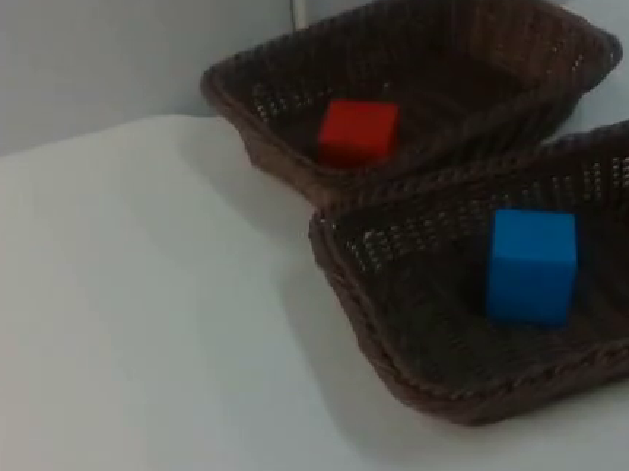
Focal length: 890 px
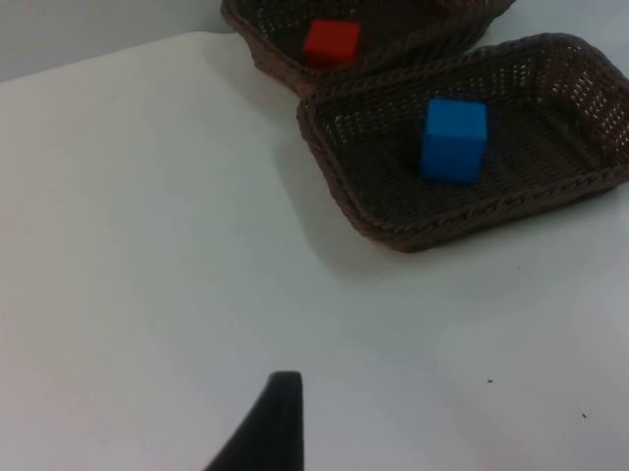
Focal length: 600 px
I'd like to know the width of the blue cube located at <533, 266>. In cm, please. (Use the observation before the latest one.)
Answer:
5.2
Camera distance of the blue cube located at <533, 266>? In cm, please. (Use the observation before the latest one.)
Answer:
52.7
